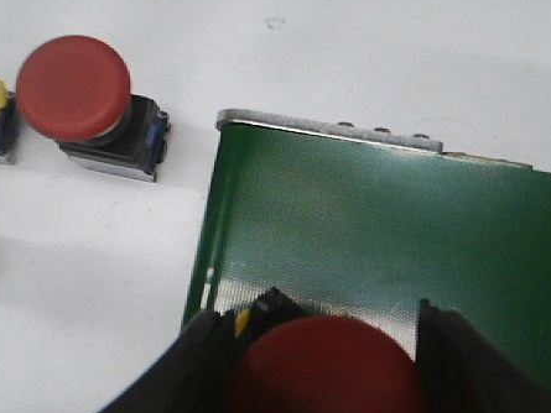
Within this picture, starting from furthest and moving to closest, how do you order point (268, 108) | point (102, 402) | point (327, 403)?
point (268, 108)
point (102, 402)
point (327, 403)

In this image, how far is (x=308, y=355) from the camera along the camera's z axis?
0.360 ft

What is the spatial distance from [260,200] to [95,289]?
10.4cm

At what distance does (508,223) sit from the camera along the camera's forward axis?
20.7 centimetres

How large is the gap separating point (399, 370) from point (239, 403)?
0.029 meters

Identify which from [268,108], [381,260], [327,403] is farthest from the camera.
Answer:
[268,108]

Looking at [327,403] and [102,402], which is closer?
[327,403]

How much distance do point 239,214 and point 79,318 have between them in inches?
4.16

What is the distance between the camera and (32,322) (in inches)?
10.74

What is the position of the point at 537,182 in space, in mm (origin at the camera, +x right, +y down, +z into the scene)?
(93, -9, 209)

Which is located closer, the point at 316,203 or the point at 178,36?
the point at 316,203

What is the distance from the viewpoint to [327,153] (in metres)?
0.213

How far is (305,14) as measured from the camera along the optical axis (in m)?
0.300

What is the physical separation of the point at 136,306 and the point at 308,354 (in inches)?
6.96

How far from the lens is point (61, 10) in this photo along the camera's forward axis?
0.302 metres

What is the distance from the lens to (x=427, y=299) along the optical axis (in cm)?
20.3

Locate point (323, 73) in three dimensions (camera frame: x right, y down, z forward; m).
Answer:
(0.023, -0.064, 0.293)

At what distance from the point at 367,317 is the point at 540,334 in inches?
2.32

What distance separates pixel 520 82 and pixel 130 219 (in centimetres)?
19.6

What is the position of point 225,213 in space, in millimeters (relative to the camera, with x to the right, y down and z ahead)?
(-17, 2, 211)

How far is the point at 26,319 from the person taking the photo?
10.75 inches

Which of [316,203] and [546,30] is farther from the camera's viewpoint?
[546,30]

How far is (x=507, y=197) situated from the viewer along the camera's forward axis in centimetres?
20.8
